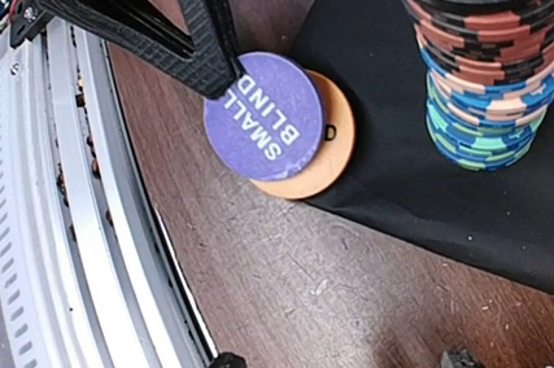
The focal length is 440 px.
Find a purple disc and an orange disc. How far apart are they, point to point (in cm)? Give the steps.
Purple disc: pixel (265, 127), depth ≈ 15.2 cm
Orange disc: pixel (331, 161), depth ≈ 15.4 cm
Offset across the image ≈ 2.6 cm
Depth offset = 15.4 - 15.2 = 0.2 cm
Distance = √(offset across the image² + depth offset²) = √(2.6² + 0.2²) = 2.6 cm
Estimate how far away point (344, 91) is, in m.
0.168
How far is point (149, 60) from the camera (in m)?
0.146
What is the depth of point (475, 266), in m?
0.134
